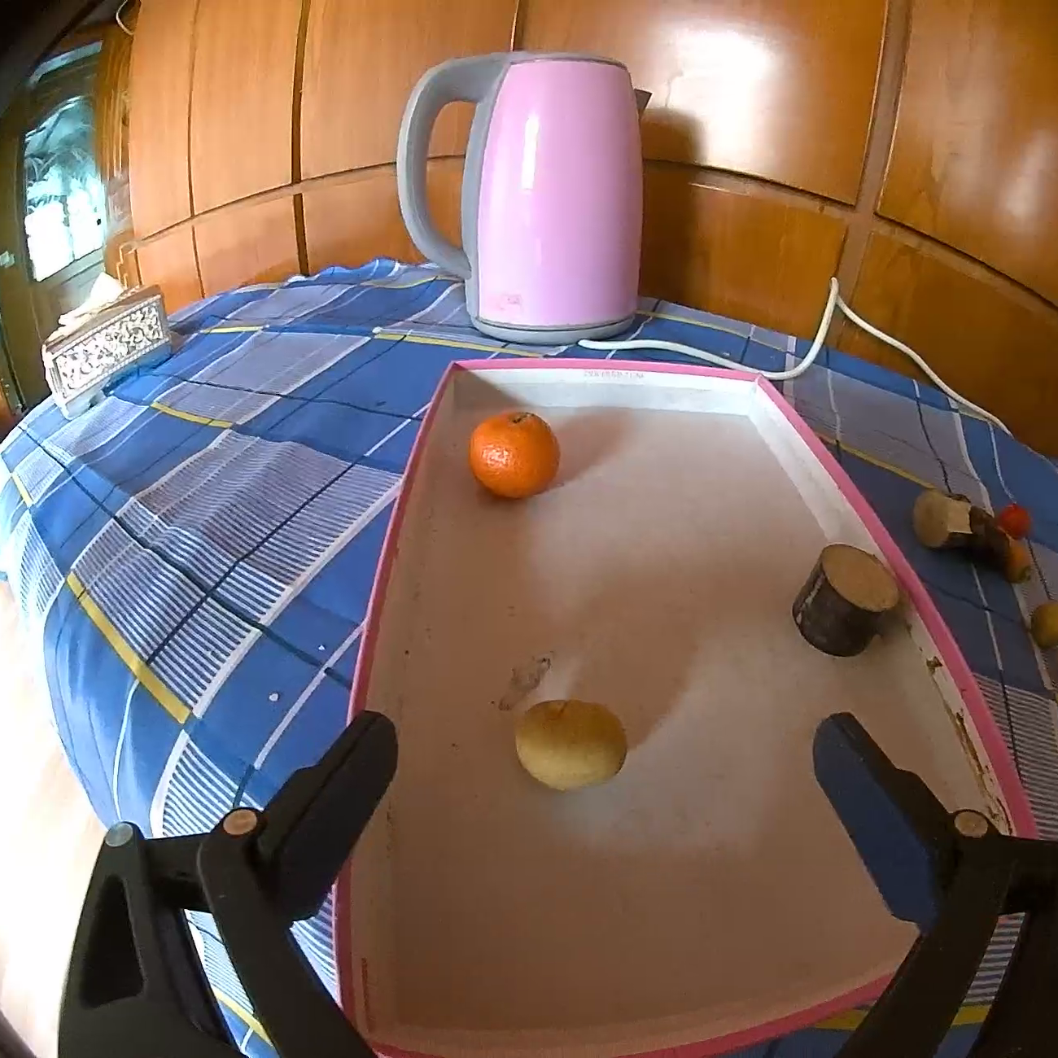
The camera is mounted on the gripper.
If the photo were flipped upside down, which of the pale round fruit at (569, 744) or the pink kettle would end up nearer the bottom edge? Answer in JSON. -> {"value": "the pink kettle"}
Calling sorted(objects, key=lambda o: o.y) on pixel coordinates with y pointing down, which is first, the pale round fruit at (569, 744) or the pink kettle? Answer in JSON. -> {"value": "the pink kettle"}
